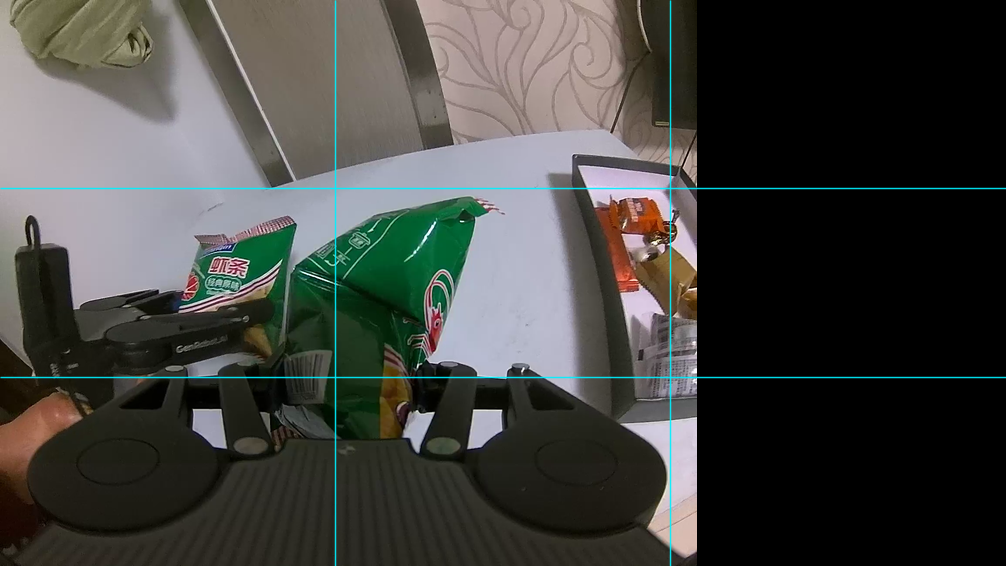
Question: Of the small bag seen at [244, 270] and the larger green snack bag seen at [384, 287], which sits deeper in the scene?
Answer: the small bag

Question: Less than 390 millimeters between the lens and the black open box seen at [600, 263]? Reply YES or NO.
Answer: YES

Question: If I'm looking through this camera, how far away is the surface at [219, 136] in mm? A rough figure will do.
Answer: about 641 millimeters

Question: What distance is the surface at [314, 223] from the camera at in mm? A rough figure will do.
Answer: about 435 millimeters

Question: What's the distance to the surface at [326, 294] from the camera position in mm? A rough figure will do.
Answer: about 109 millimeters

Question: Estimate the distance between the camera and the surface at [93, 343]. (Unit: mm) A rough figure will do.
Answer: about 126 millimeters

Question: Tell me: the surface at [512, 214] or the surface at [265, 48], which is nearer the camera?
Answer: the surface at [512, 214]

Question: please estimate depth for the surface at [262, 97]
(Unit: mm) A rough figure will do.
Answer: about 530 millimeters

